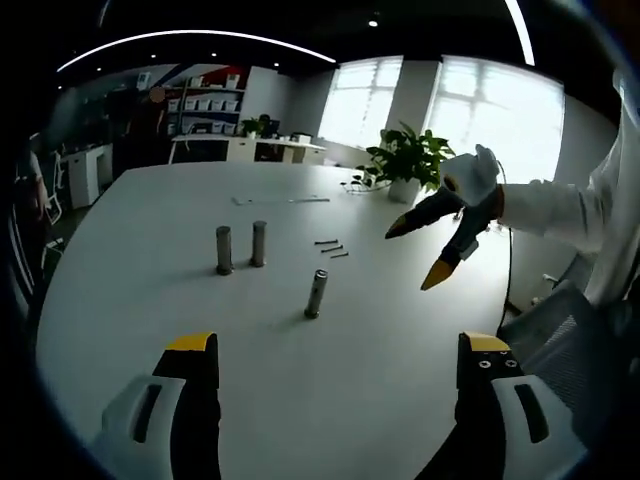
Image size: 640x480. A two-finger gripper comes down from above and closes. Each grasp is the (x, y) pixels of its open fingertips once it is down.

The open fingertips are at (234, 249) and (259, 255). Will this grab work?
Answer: No

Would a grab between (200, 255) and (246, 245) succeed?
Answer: Yes

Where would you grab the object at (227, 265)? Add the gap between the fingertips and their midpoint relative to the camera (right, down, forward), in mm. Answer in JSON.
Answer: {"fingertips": [[211, 246], [236, 253]], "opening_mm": 39, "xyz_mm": [-145, 7, 254]}

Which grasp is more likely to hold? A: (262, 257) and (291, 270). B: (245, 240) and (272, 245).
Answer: B

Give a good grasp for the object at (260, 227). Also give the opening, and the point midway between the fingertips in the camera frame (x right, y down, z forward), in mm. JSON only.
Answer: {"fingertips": [[244, 242], [272, 244]], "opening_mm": 41, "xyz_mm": [-106, -1, 289]}

